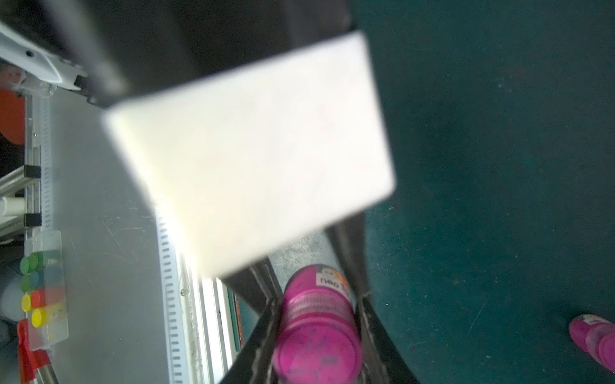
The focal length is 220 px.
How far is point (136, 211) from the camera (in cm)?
42.3
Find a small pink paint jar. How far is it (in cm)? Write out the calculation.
Pixel: (317, 354)
Endpoints: (280, 324), (355, 324)
Apparent span = 355 - 280 = 75 px
Physical span ~ 2.8 cm
Distance = focal length * physical span / apparent span = 220 * 2.8 / 75 = 8.2 cm
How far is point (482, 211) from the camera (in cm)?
24.3
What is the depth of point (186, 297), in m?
0.363
